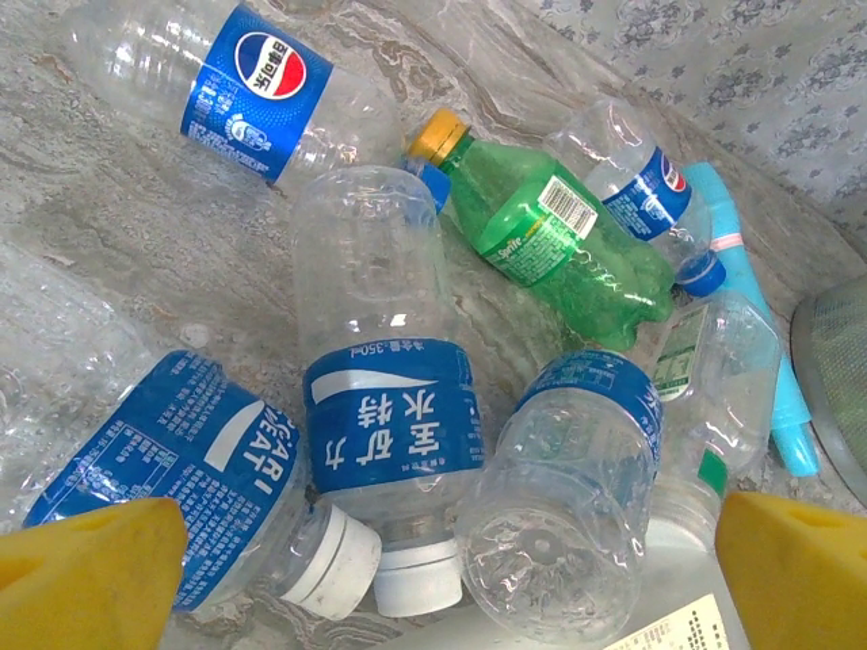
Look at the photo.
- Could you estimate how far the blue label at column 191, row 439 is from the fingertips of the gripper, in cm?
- 7.8 centimeters
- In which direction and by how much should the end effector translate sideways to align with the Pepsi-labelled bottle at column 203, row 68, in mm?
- left 90 millimeters
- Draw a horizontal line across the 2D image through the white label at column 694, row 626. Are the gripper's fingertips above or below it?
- above
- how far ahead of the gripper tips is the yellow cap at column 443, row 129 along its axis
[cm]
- 20.4 centimeters
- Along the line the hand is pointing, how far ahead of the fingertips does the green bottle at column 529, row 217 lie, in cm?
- 18.4 centimeters
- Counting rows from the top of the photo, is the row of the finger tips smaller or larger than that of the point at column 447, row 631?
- smaller
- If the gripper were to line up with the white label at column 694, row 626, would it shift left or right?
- right
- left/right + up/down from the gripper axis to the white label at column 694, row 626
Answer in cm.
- right 9.8 centimeters and down 12.5 centimeters
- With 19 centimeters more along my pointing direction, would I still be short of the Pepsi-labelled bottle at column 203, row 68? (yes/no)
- no
